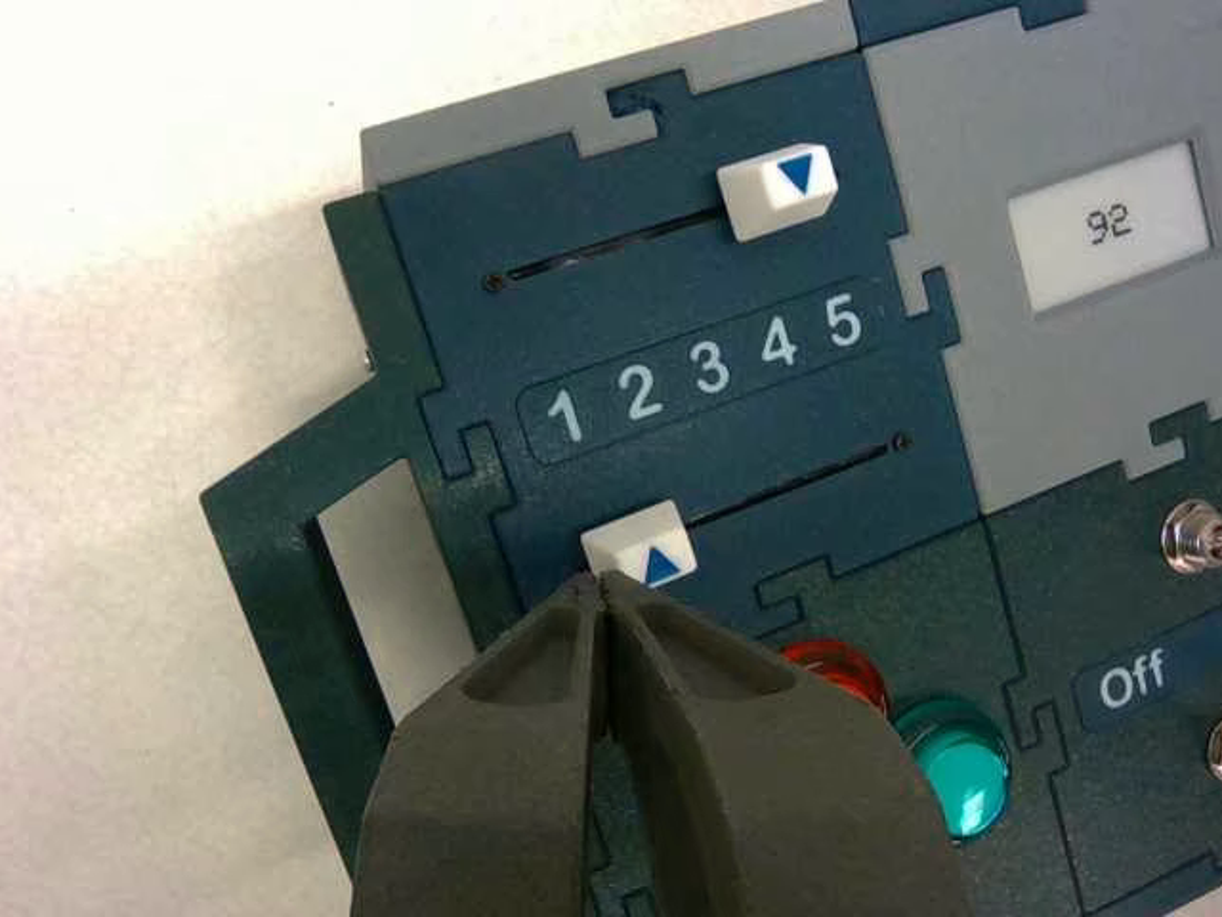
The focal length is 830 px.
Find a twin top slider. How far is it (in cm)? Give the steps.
Location: (776, 191)
Opposite edges: (726, 206), (836, 173)
Span in the image = √((836 - 726)² + (206 - 173)²) = 115 px
True span ≈ 2.0 cm
Depth = focal length · true span / span in the image = 830 · 2.0 / 115 = 14.4 cm
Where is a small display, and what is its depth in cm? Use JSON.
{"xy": [1112, 226], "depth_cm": 18.1}
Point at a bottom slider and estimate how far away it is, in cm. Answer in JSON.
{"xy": [640, 551], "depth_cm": 15.5}
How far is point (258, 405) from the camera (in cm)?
22.9
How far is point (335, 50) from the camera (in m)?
0.226
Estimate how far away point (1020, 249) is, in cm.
17.6
